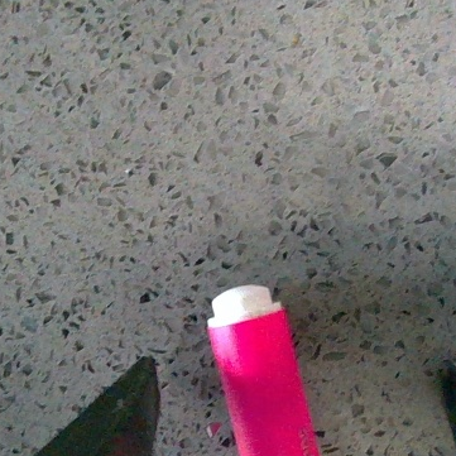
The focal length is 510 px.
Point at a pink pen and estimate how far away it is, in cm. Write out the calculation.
Location: (248, 327)
Endpoints: (236, 435), (309, 417)
Size in the image = √((309 − 236)² + (435 − 417)²) = 75 px
Actual size ≈ 1.4 cm
Distance = focal length × actual size ÷ size in the image = 510 × 1.4 ÷ 75 = 9.5 cm
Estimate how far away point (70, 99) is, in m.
0.108
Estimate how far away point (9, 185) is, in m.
0.108
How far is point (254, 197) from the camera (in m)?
0.104
